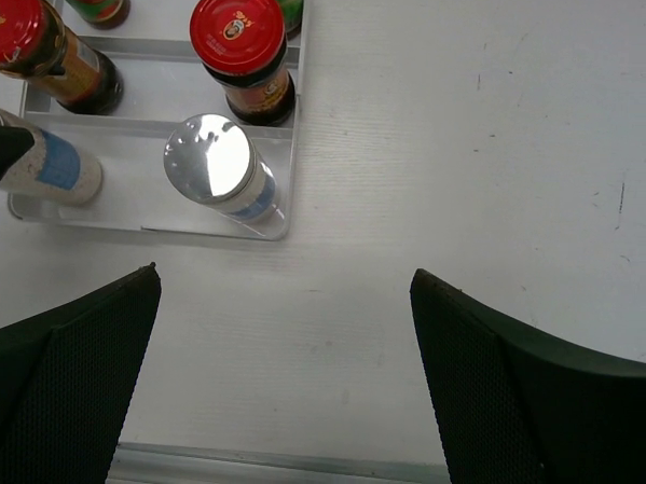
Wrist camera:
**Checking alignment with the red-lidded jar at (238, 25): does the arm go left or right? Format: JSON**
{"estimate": "left"}

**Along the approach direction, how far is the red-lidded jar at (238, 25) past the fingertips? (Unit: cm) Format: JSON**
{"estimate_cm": 21.4}

